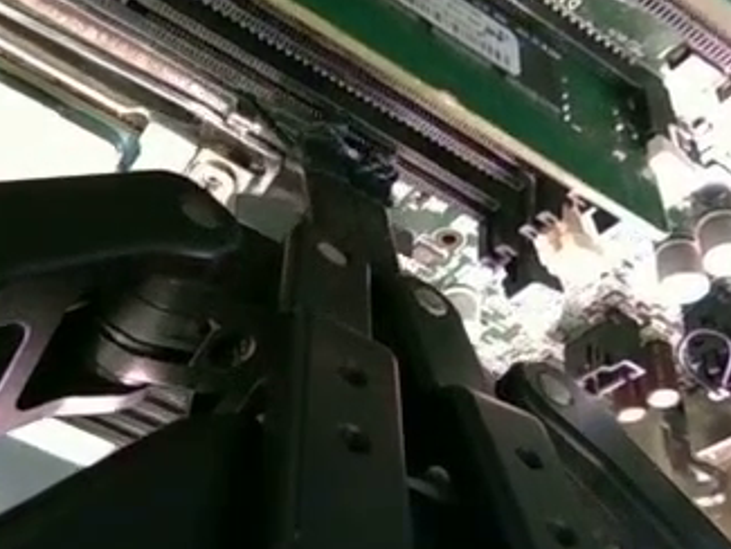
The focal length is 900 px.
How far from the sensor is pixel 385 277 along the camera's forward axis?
0.399 ft

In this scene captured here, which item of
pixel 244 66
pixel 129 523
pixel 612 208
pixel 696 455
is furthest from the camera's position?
pixel 696 455

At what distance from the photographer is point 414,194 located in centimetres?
16.2

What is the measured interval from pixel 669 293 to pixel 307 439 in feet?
0.338

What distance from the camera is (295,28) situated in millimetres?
131

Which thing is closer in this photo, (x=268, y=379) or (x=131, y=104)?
(x=268, y=379)

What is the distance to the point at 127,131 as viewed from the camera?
5.86 inches

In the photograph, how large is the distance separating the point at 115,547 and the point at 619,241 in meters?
0.096

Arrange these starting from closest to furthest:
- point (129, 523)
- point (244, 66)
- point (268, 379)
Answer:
point (129, 523) < point (268, 379) < point (244, 66)

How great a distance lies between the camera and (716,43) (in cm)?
12.2

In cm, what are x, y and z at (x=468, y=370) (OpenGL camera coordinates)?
(1.2, -1.2, -11.3)

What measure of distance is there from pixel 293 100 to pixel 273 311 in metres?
0.048

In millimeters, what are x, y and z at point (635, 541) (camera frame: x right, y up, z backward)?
(29, -29, -101)

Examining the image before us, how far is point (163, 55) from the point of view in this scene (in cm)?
13.9

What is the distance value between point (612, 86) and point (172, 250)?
0.069 metres

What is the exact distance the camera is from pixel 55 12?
0.441ft

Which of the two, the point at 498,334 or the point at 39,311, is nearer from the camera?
the point at 39,311

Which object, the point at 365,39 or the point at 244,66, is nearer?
the point at 365,39

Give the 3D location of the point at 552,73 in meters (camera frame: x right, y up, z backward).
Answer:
(0.025, 0.027, -0.122)

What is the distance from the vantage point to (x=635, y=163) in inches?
4.89

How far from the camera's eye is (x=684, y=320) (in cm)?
17.7

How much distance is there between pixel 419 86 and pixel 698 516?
0.058 meters
